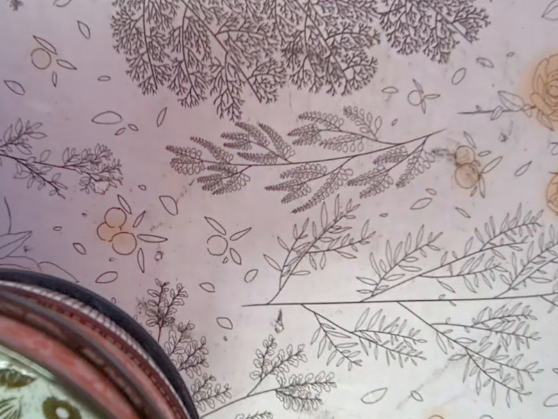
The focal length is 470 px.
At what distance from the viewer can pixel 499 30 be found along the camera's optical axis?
22.1 cm

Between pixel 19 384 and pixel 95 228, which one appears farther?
pixel 95 228

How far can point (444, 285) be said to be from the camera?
209 mm

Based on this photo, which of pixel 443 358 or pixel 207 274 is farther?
pixel 443 358

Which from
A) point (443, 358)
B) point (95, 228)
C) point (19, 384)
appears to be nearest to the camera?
point (19, 384)

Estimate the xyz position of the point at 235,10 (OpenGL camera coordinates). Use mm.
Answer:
(-19, 72, -193)

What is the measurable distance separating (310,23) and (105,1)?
8.1cm

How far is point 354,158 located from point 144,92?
88 mm

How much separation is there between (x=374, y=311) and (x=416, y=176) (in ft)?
0.18

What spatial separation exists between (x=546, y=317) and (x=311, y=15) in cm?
15.4

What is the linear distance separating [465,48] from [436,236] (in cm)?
7.2

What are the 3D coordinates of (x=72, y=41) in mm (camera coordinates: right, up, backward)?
(-80, 60, -177)

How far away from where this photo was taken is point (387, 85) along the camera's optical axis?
0.21 metres

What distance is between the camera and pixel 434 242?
209mm

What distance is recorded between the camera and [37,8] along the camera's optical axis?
6.86 inches

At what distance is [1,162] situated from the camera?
167mm

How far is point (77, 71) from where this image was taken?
17.7 cm

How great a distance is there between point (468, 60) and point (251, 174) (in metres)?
0.10

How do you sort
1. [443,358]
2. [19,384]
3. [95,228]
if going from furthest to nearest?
[443,358], [95,228], [19,384]

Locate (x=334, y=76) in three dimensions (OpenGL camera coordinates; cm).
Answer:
(2.0, 4.9, -20.2)

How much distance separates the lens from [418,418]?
8.00 inches

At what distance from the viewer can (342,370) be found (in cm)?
19.6
